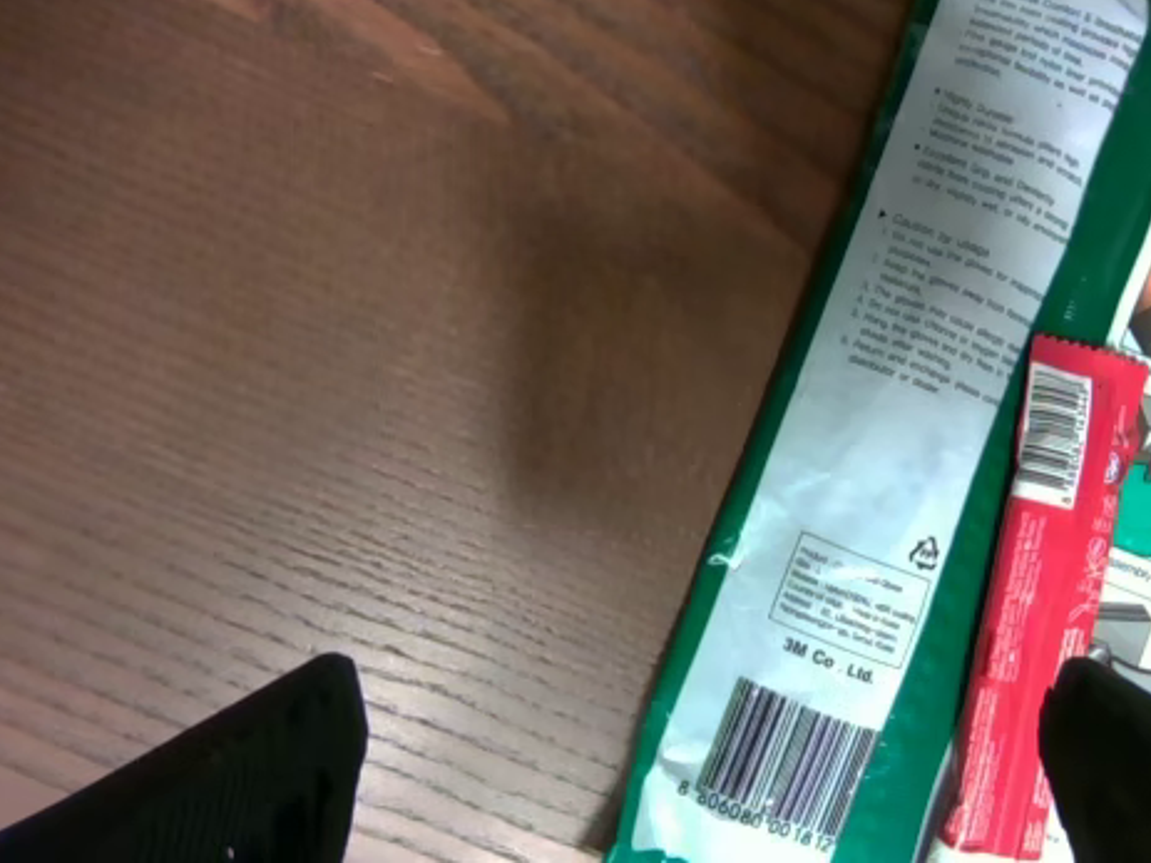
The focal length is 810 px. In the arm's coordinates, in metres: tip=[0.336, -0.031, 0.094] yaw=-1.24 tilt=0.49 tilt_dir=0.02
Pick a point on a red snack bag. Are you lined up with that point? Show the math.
Red snack bag: at (1085, 381)
Going straight down, the gripper lands at: (623, 554)
Error right in the picture ≈ 0.110 m
Error up in the picture ≈ 0.044 m
Picture right, in the arm's axes = (cos(yaw), sin(yaw)) = (cos(-1.24), sin(-1.24)) = (0.325, -0.946)
Picture up, in the arm's axes = (-sin(yaw), cos(yaw)) = (0.946, 0.325)
Move = error right × picture right + error up × picture up = 0.110 × (0.325, -0.946) + 0.044 × (0.946, 0.325) = (0.077, -0.090) m
Goal = tip + move = (0.336, -0.031) + (0.077, -0.090) = (0.413, -0.121) m
Length of the move = √(0.077² + (-0.090)²) = 0.118 m
Lined up (within 0.02 m)? 0.118 ≥ 0.02, so no
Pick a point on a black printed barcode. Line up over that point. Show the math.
Black printed barcode: at (786, 759)
Going straight down, the gripper lands at: (623, 554)
Error right in the picture ≈ 0.039 m
Error up in the picture ≈ -0.047 m
Picture right, in the arm's axes = (cos(yaw), sin(yaw)) = (cos(-1.24), sin(-1.24)) = (0.325, -0.946)
Picture up, in the arm's axes = (-sin(yaw), cos(yaw)) = (0.946, 0.325)
Move = error right × picture right + error up × picture up = 0.039 × (0.325, -0.946) + (-0.047) × (0.946, 0.325) = (-0.032, -0.052) m
Goal = tip + move = (0.336, -0.031) + (-0.032, -0.052) = (0.304, -0.083) m
Length of the move = √((-0.032)² + (-0.052)²) = 0.061 m
Lined up before the move (within 0.02 m)? 0.061 ≥ 0.02, so no
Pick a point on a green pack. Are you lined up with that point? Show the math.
Green pack: at (1129, 145)
Going straight down, the gripper lands at: (623, 554)
Error right in the picture ≈ 0.123 m
Error up in the picture ≈ 0.104 m
Picture right, in the arm's axes = (cos(yaw), sin(yaw)) = (cos(-1.24), sin(-1.24)) = (0.325, -0.946)
Picture up, in the arm's axes = (-sin(yaw), cos(yaw)) = (0.946, 0.325)
Move = error right × picture right + error up × picture up = 0.123 × (0.325, -0.946) + 0.104 × (0.946, 0.325) = (0.138, -0.083) m
Goal = tip + move = (0.336, -0.031) + (0.138, -0.083) = (0.474, -0.114) m
Length of the move = √(0.138² + (-0.083)²) = 0.161 m
Lined up (within 0.02 m)? 0.161 ≥ 0.02, so no
